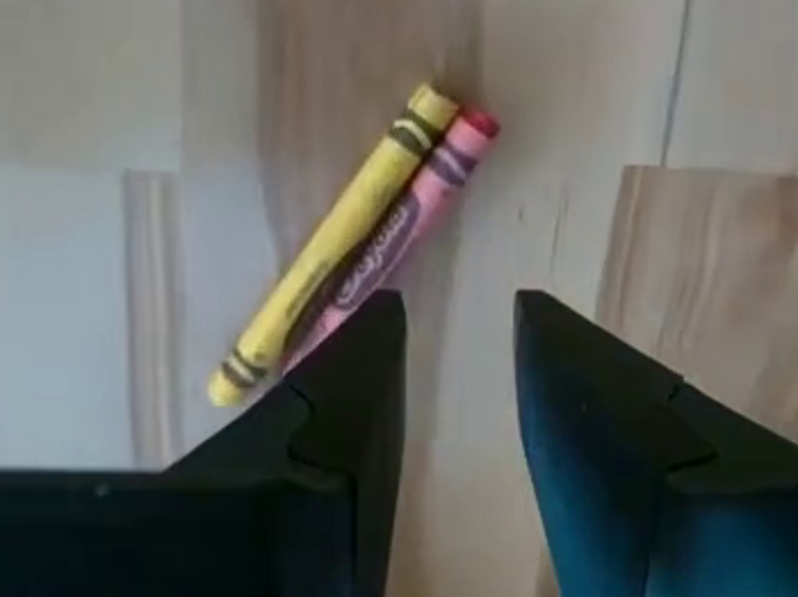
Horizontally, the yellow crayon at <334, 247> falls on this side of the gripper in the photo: left
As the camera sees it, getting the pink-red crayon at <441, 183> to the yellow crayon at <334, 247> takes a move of 2 centimetres left, 1 centimetre down and 0 centimetres forward.
